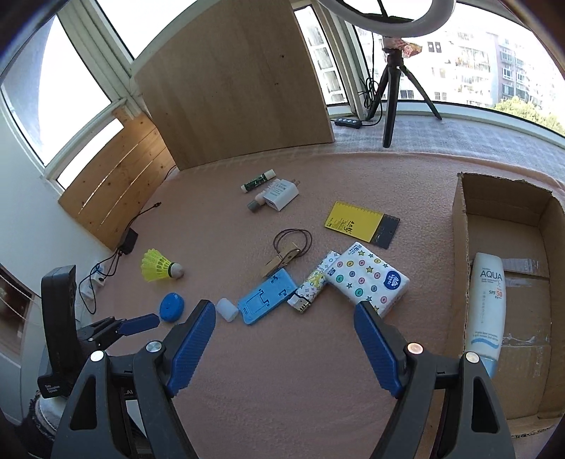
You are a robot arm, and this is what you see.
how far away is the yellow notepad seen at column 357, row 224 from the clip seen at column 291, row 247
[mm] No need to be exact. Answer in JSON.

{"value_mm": 91}

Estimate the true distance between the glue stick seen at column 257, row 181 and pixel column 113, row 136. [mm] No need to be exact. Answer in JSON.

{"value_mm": 615}

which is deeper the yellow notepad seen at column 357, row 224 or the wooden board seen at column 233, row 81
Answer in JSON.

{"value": "wooden board"}

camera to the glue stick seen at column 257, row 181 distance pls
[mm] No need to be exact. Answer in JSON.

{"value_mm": 405}

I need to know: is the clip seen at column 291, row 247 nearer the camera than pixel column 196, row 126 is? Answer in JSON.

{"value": true}

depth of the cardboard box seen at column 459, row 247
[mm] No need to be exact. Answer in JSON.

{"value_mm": 168}

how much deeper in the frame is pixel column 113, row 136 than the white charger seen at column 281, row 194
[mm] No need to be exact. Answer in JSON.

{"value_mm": 181}

